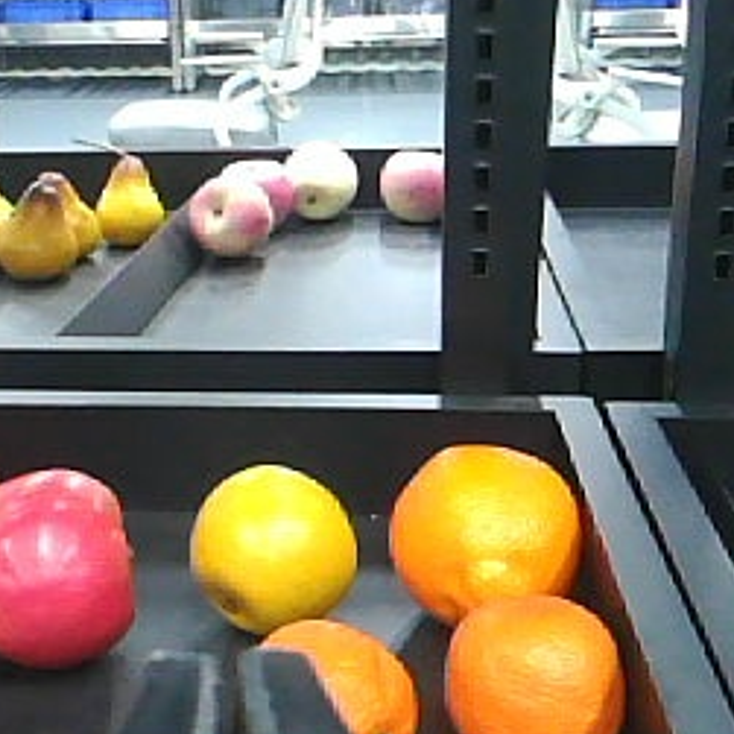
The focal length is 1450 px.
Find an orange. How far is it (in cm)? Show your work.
Location: (530, 671)
Opposite edges: (445, 688), (624, 688)
Span in pixels = 624 − 445 = 179 px
Physical span ≈ 7.0 cm
Distance = focal length × physical span ÷ span in pixels = 1450 × 7.0 ÷ 179 = 56.7 cm
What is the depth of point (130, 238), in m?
1.461
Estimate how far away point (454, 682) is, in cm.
59.9
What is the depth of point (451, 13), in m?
0.785
